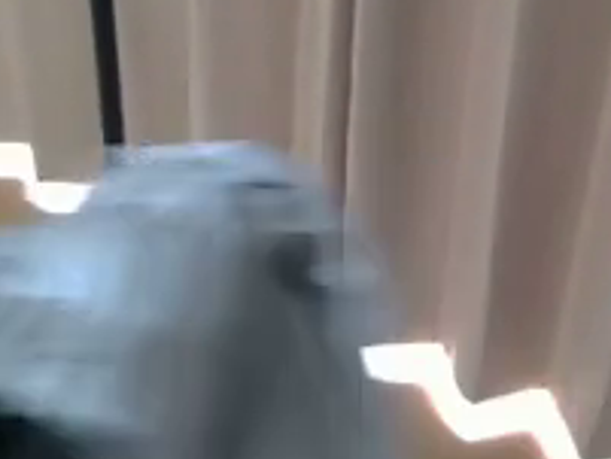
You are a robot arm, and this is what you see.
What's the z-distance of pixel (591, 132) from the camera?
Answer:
0.985 meters
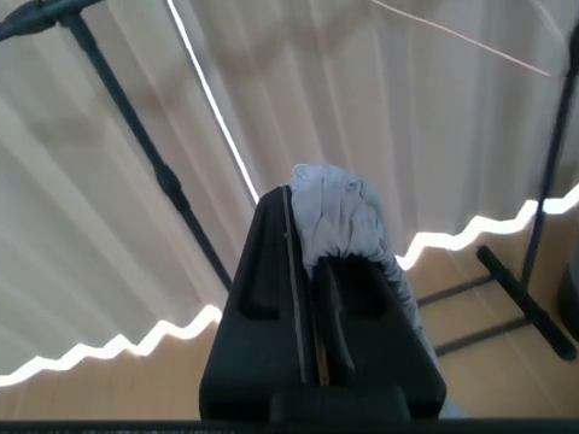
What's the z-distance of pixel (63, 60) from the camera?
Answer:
0.747 meters
